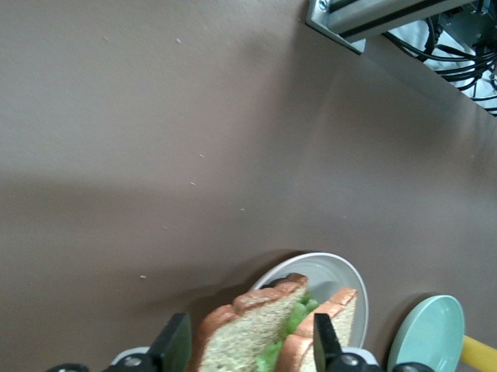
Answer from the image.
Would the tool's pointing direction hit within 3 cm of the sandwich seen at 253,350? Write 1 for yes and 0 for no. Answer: 0
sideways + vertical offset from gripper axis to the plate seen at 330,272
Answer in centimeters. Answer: Shift 7.6 cm right and 3.3 cm down.
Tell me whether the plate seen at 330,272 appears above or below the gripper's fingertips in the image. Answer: In the image, the plate seen at 330,272 is above the gripper's fingertips.
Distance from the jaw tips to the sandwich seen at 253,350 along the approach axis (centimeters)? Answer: Looks like 11.4 cm.
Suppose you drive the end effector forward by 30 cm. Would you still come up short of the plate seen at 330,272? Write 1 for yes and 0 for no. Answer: 0
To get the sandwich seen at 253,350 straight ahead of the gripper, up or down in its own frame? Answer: It's down in the gripper's frame.
